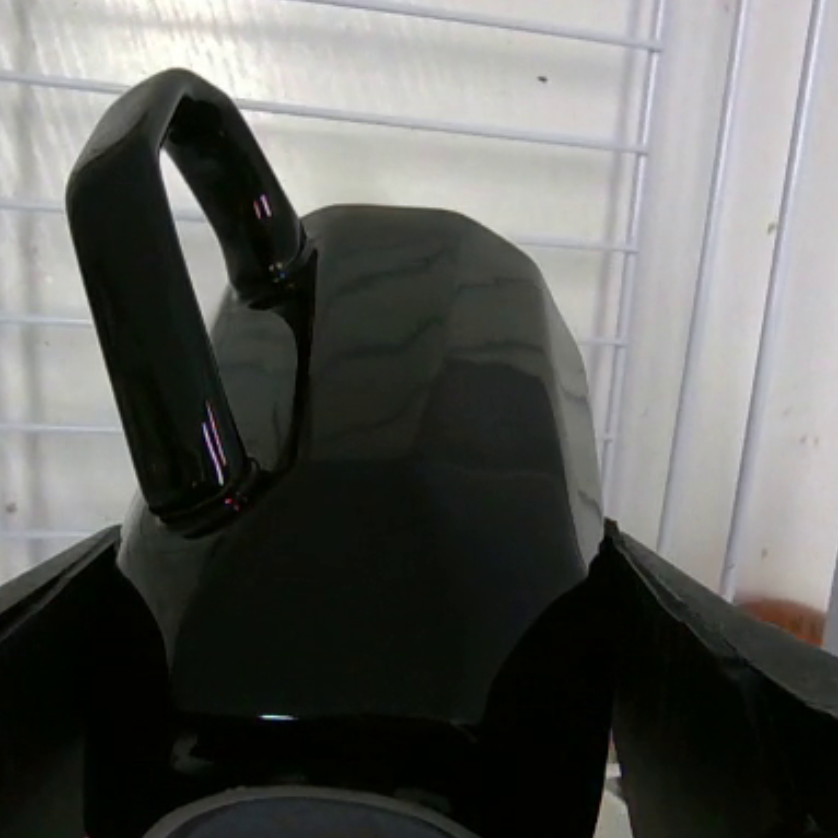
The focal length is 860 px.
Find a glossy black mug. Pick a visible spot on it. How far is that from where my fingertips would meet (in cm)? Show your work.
Where the fingertips would meet: pixel (363, 549), depth: about 14.9 cm
Glossy black mug: pixel (355, 780), depth: about 9.6 cm
Forward = object depth - fingertip depth = 9.6 - 14.9 = -5.3 cm
Right of the fingertips: about 0.1 cm
Down from the fingertips: about 1.9 cm
Total distance = sqrt(forward^2 + right^2 + down^2) = sqrt((-5.3)^2 + 0.1^2 + 1.9^2) = 5.6 cm
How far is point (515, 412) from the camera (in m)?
0.129
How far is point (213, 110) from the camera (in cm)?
13.0
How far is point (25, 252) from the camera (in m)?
0.246
